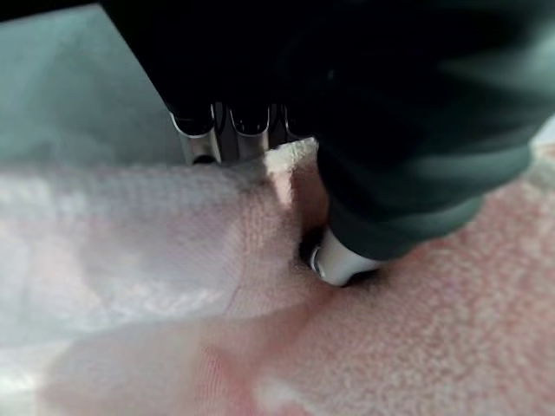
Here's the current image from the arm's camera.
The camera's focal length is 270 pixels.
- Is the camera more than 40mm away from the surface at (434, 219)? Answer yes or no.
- yes
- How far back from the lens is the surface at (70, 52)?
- That's 15.4cm.
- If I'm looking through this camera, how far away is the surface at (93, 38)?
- I'd say 16.0cm.
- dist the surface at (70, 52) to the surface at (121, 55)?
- roughly 2.7cm
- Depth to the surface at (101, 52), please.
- It's roughly 16.1cm from the lens.
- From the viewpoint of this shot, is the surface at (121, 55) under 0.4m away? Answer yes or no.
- yes
